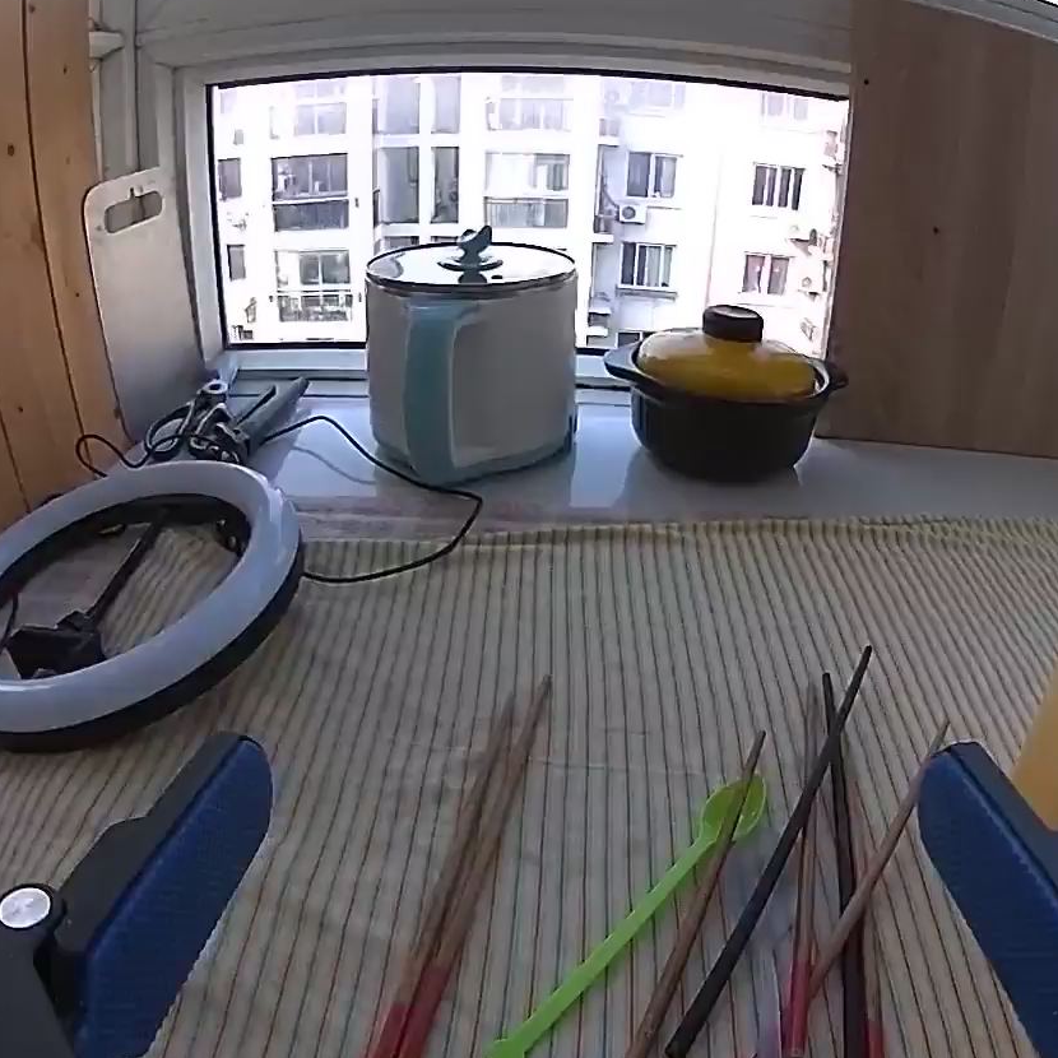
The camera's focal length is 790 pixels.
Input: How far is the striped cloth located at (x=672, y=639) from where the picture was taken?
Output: 44.3 cm
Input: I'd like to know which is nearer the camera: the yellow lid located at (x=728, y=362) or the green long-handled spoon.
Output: The green long-handled spoon
